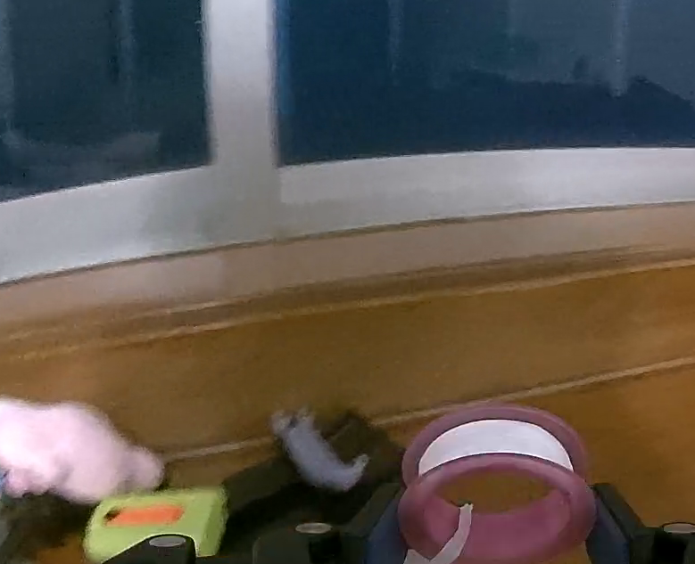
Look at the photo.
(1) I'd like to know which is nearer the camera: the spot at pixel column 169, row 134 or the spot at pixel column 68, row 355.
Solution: The spot at pixel column 68, row 355.
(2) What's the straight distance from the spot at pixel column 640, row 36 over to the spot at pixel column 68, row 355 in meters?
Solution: ~0.467 m.
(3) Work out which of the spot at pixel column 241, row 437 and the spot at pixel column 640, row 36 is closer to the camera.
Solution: The spot at pixel column 241, row 437.
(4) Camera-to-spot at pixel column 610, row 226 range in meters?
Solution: ~0.464 m.
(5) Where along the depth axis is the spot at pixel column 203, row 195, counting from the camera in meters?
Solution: ~0.471 m.
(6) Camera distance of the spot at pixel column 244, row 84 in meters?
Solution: ~0.422 m.
